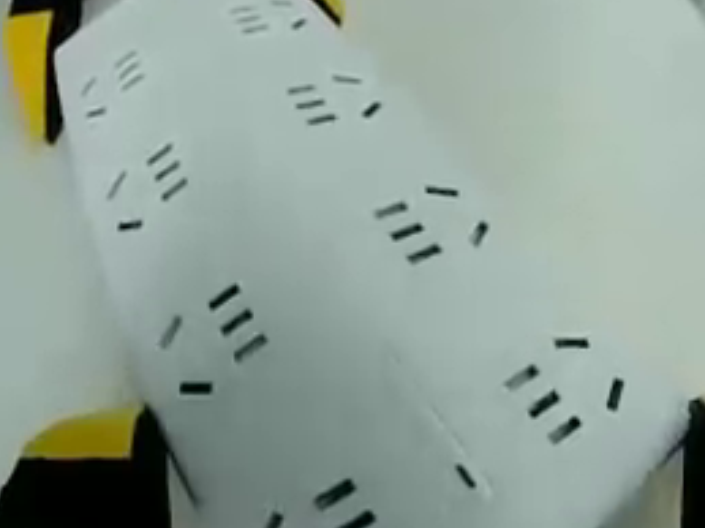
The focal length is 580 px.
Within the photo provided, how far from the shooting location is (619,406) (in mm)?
99

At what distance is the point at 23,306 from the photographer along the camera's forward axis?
155mm

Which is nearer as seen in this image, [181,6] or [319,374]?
[319,374]

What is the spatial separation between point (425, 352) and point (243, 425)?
0.037 metres

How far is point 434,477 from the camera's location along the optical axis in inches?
3.67

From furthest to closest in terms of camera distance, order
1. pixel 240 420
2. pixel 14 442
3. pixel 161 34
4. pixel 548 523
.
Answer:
pixel 161 34 → pixel 14 442 → pixel 240 420 → pixel 548 523

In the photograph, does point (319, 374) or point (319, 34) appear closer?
point (319, 374)

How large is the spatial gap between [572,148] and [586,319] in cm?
7.5

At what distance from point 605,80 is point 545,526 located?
15.3 centimetres

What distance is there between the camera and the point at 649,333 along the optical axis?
0.436ft

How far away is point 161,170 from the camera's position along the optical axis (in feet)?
0.445

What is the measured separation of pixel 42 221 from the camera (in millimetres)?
170

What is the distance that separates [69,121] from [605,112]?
169 millimetres

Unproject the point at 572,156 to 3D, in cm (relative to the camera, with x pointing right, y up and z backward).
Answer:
(6.7, 3.2, -16.3)

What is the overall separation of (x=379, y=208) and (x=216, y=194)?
3.8 centimetres

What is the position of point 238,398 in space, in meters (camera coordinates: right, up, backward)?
(-0.022, -0.027, -0.109)

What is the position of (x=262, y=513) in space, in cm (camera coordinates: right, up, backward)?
(-1.7, -4.6, -9.7)

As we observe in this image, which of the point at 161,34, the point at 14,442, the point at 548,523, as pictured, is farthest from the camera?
the point at 161,34

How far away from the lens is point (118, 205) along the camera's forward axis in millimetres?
136

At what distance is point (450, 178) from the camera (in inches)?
5.01

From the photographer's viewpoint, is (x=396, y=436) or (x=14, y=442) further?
(x=14, y=442)

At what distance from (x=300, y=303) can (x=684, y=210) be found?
0.377ft

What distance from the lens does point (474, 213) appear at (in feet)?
0.403
